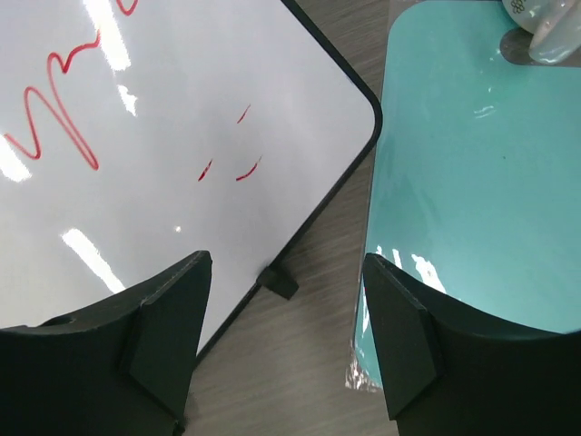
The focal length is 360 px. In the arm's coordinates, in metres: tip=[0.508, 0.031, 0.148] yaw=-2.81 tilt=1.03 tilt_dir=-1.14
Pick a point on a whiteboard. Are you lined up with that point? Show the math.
Whiteboard: at (196, 124)
Going straight down, the gripper lands at: (316, 265)
Offset right in the image ≈ -0.058 m
Offset up in the image ≈ 0.078 m
Image right, in the arm's axes = (cos(yaw), sin(yaw)) = (cos(-2.81), sin(-2.81)) = (-0.946, -0.326)
Image up, in the arm's axes = (-sin(yaw), cos(yaw)) = (0.326, -0.946)
Move = offset right × image right + offset up × image up = -0.058 × (-0.946, -0.326) + 0.078 × (0.326, -0.946) = (0.080, -0.055) m
New position = tip + move = (0.508, 0.031) + (0.080, -0.055) = (0.588, -0.024) m
Distance to move = √(0.080² + (-0.055)²) = 0.097 m
Lined up (within 0.02 m)? 0.097 ≥ 0.02, so no
